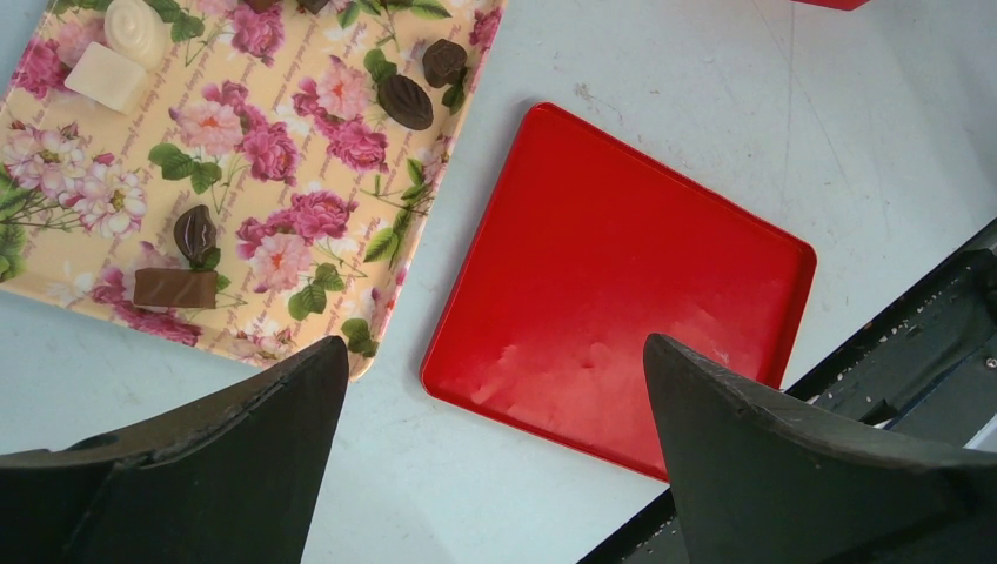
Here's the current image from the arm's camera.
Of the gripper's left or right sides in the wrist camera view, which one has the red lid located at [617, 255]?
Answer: Right
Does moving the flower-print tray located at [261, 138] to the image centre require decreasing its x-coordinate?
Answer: No
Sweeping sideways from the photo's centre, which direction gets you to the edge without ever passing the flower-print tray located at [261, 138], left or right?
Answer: Right
